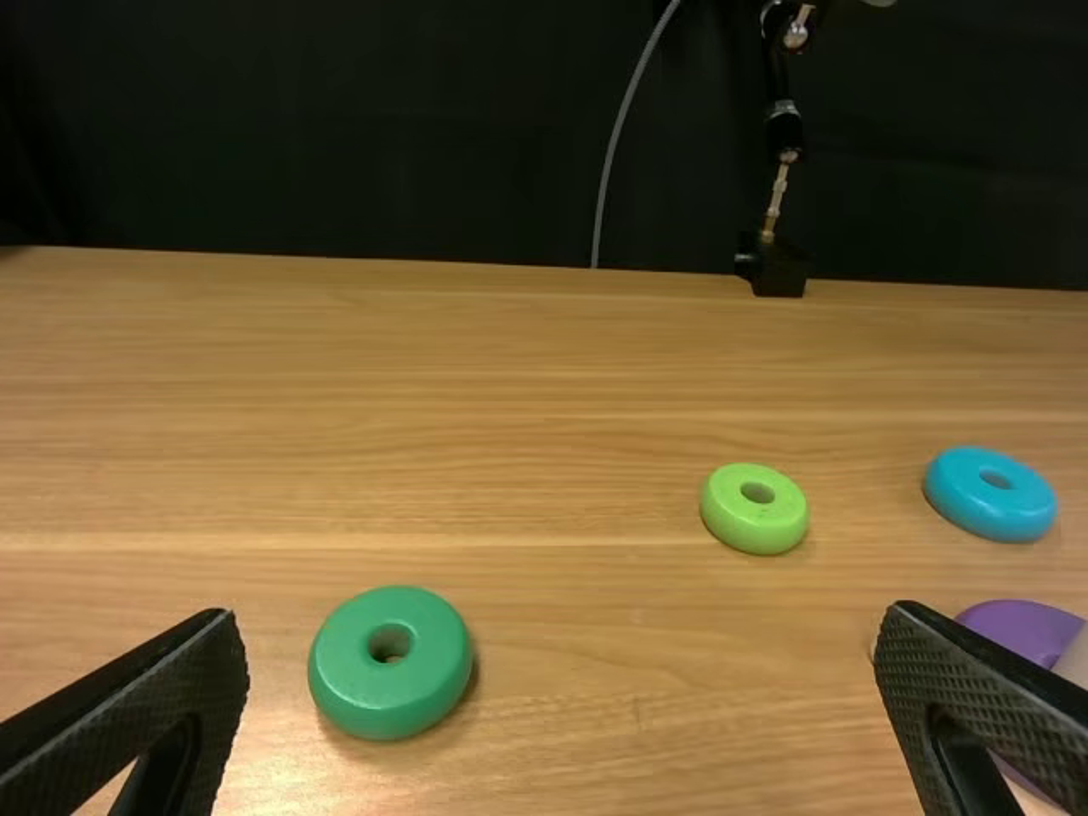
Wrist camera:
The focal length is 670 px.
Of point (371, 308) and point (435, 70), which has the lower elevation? Point (371, 308)
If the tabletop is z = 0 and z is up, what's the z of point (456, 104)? 11.7cm
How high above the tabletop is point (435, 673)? 2.0cm
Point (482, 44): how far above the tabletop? 16.9cm
